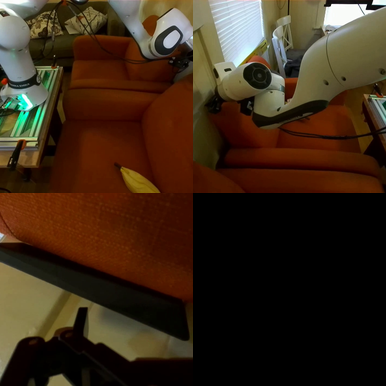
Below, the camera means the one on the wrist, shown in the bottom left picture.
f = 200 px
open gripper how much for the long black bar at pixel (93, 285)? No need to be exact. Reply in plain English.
The long black bar at pixel (93, 285) is roughly 1in across.
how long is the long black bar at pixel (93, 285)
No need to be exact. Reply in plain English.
Judging from the image, the long black bar at pixel (93, 285) is about 7in long.
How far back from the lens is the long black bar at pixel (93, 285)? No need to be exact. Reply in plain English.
The camera is separated from the long black bar at pixel (93, 285) by 6in.
